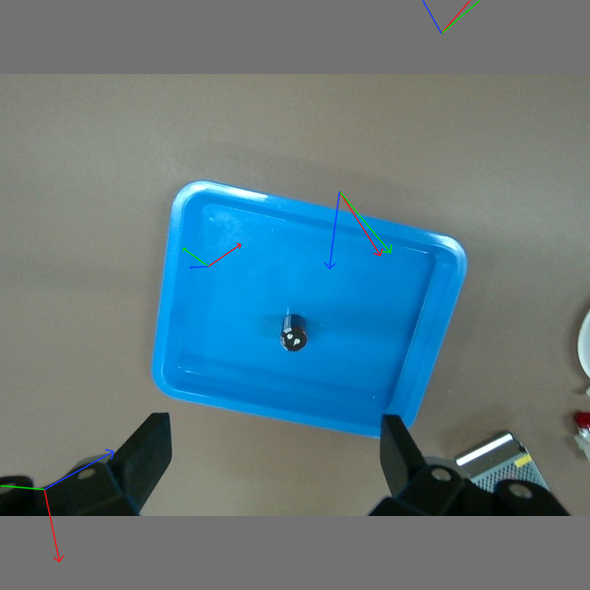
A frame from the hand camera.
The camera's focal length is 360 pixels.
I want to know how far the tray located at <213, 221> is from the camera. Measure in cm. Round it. 41
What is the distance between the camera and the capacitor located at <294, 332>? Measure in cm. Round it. 40
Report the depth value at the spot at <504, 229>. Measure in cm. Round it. 42
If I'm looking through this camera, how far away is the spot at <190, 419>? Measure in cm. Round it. 48
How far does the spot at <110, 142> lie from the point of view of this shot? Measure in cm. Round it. 39
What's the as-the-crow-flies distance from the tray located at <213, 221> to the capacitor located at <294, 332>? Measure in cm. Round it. 16
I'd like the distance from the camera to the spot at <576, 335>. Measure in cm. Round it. 46
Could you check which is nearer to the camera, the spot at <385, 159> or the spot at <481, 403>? spot at <385, 159>
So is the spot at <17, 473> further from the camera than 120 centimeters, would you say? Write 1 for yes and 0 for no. 0
